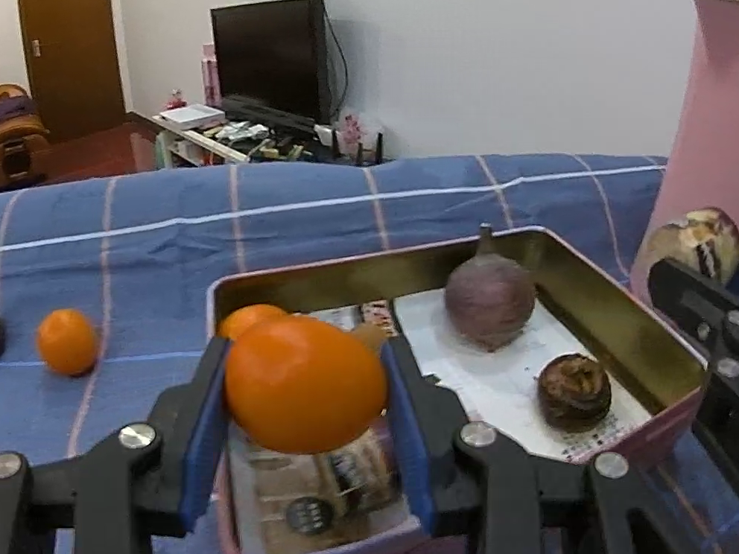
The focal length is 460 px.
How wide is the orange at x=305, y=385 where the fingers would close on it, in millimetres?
37 millimetres
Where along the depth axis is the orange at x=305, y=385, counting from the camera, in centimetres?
9.3 centimetres
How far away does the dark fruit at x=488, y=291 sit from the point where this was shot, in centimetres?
21.2 centimetres
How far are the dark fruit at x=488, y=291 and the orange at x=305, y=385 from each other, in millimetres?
150 millimetres
